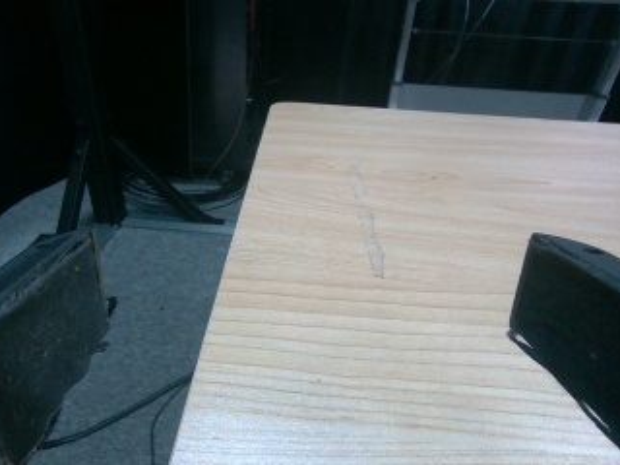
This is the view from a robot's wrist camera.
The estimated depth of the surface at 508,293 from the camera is 22.5cm.
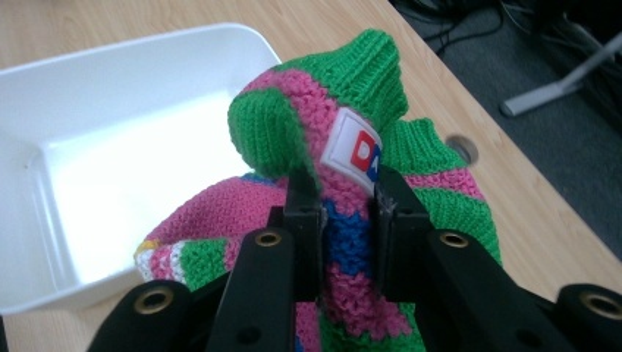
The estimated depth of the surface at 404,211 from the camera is 7.6cm.
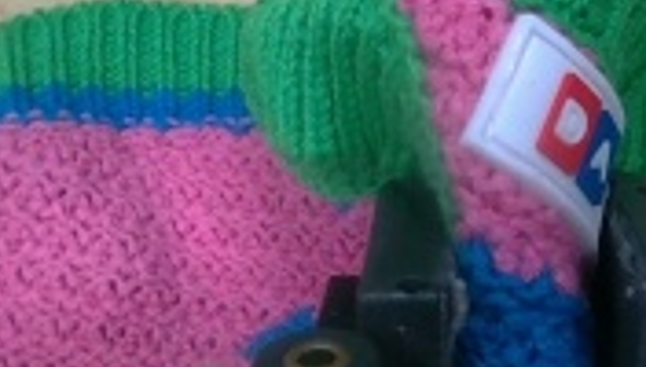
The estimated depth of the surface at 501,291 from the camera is 8.3cm.
